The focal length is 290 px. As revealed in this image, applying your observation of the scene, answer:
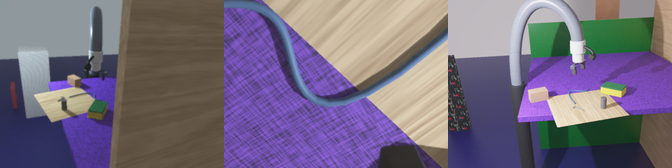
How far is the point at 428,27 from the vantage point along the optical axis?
0.200 metres

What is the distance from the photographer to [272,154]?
242mm

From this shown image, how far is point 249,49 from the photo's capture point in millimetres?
198

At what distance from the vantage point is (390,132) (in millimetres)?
238

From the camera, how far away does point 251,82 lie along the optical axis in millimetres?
209

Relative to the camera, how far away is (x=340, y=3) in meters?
0.188
